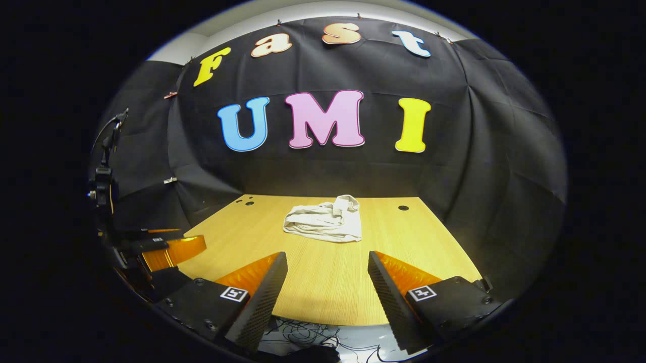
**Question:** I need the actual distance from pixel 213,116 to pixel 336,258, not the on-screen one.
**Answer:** I get 1025 mm.

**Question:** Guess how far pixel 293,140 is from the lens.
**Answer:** Approximately 750 mm.

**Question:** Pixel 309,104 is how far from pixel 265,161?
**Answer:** Estimated: 417 mm.

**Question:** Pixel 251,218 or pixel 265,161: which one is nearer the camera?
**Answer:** I'd say pixel 251,218.

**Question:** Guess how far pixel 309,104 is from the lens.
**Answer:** Pixel 309,104 sits about 652 mm away.

